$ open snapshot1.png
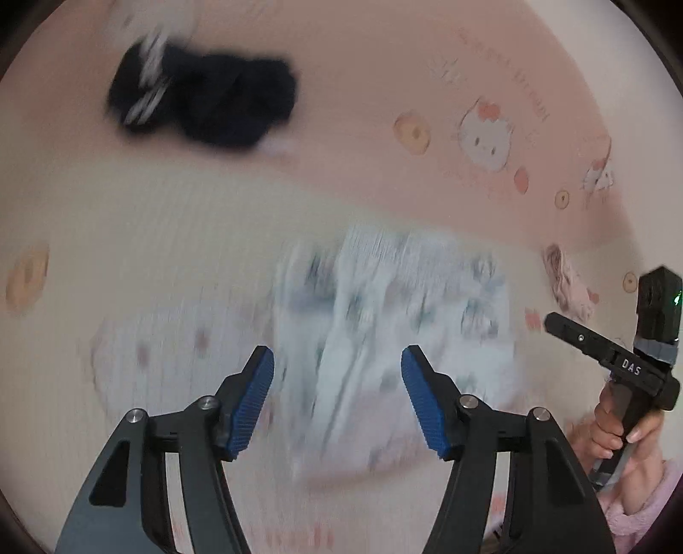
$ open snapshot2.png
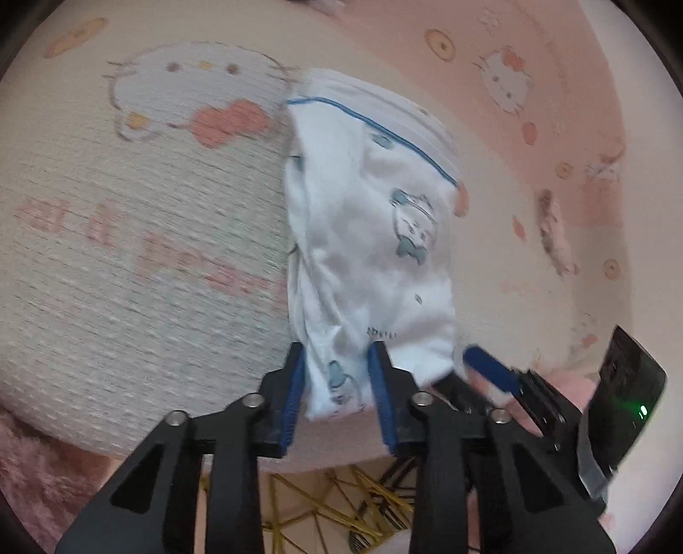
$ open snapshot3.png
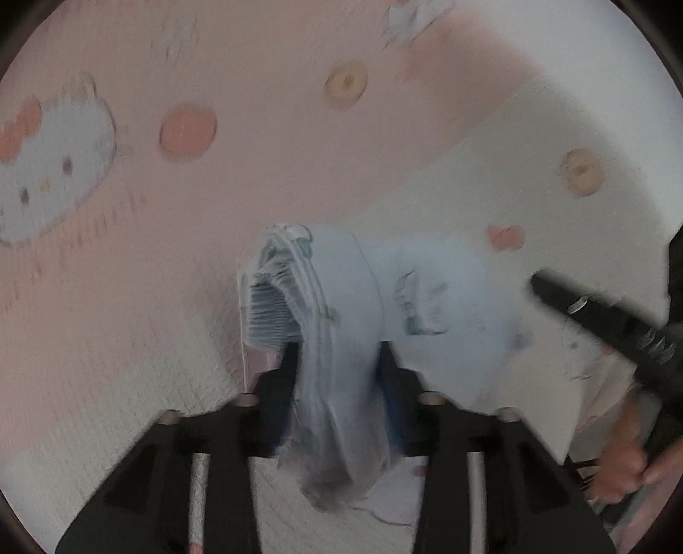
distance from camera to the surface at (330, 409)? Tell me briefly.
Roughly 97 mm from the viewpoint.
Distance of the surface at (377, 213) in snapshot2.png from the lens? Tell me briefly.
I'd estimate 127 mm.
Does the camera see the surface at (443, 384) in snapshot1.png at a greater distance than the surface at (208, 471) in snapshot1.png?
yes
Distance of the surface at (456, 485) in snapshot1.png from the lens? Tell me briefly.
It's roughly 45 mm from the lens.
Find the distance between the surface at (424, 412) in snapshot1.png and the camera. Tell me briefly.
About 85 mm.
